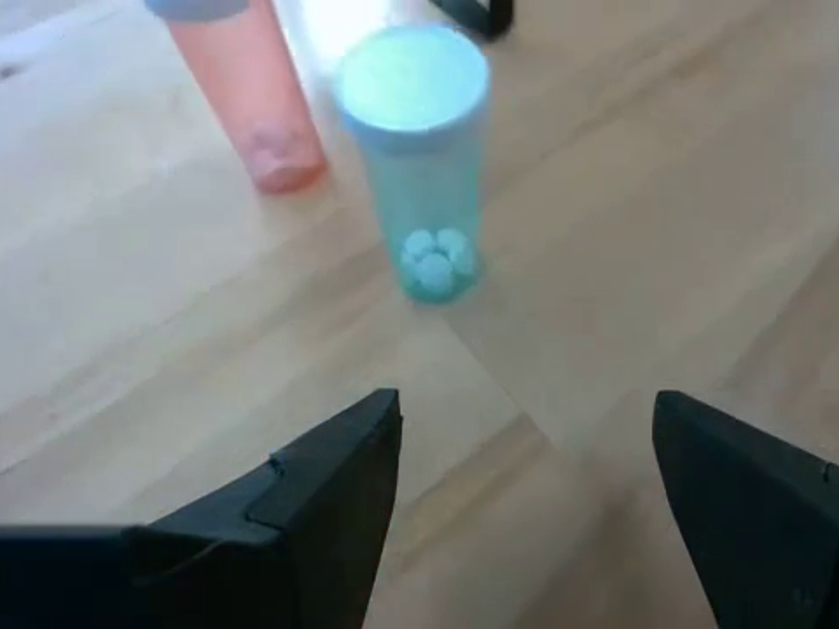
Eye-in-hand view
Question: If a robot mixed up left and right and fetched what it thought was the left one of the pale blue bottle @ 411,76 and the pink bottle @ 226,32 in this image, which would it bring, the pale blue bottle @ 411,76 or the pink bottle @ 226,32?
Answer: The pale blue bottle

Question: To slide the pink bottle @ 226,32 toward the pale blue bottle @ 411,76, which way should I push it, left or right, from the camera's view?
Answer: Right

